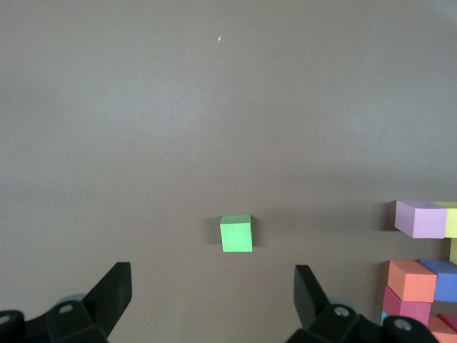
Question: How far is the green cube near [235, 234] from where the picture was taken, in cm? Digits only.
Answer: 54.9

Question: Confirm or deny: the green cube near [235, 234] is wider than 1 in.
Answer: Yes.

